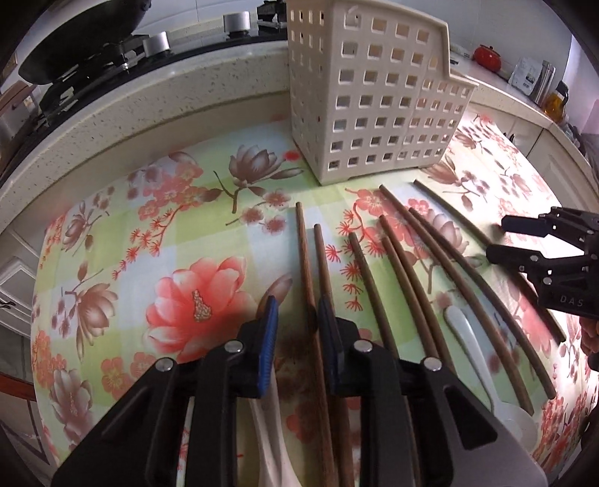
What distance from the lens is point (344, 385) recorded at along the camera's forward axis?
65mm

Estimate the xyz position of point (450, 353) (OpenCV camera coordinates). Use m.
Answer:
(0.099, 0.069, 0.115)

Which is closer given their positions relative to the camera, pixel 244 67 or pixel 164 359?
pixel 164 359

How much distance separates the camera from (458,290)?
0.452 feet

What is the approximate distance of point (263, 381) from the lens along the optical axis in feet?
0.221

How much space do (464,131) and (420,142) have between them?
0.209m

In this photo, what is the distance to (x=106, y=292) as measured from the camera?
135 mm

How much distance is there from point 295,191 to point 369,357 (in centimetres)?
14.2

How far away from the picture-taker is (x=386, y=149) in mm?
165

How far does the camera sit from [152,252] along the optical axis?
0.503 feet

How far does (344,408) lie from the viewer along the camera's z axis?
104 mm

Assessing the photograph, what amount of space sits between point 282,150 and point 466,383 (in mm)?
247

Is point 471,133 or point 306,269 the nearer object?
point 306,269

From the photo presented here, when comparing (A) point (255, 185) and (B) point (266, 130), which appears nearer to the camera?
(A) point (255, 185)

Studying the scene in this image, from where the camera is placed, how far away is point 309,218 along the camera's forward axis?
0.554ft

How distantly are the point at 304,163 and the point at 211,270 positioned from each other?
0.124 metres

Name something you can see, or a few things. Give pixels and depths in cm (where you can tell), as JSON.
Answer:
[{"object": "white spoon", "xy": [467, 337], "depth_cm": 11.5}, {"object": "bench", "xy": [124, 232], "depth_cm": 16.3}, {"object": "black wok", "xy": [63, 41]}, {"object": "red pot", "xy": [486, 56]}, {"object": "speckled stone counter", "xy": [149, 105], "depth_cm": 13.2}, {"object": "white lattice basket", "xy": [374, 93], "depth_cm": 11.7}]

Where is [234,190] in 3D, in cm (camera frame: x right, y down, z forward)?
(-5.3, -4.6, 18.3)
